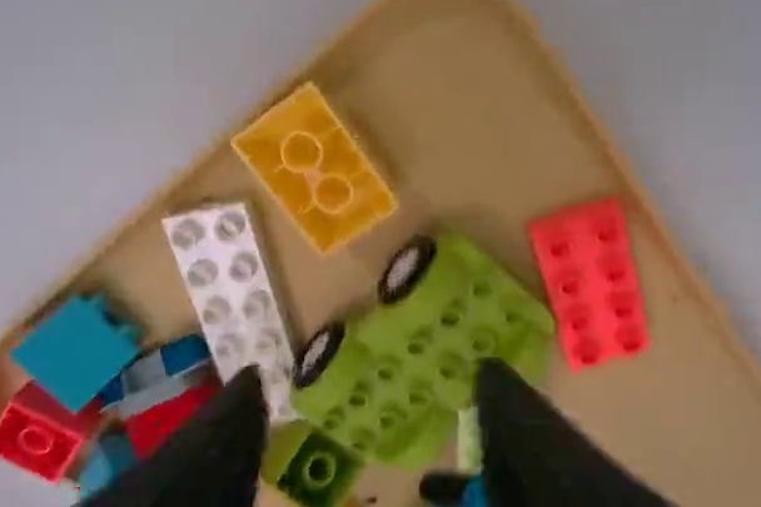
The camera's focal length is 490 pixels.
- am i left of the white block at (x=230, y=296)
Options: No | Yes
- No
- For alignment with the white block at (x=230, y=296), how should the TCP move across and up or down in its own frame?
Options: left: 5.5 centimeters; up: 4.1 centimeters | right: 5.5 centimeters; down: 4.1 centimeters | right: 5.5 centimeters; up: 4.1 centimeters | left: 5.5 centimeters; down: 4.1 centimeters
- left: 5.5 centimeters; down: 4.1 centimeters
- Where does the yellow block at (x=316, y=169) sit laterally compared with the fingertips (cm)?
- Left: 1.9 centimeters.
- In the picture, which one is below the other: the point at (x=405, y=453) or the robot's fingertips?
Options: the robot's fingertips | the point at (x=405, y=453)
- the point at (x=405, y=453)
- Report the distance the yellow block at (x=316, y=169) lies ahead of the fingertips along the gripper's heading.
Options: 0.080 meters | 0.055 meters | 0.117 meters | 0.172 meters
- 0.080 meters
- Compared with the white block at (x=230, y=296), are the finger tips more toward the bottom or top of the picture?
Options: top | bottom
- bottom
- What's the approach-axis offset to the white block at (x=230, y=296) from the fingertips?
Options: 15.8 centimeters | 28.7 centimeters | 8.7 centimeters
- 8.7 centimeters
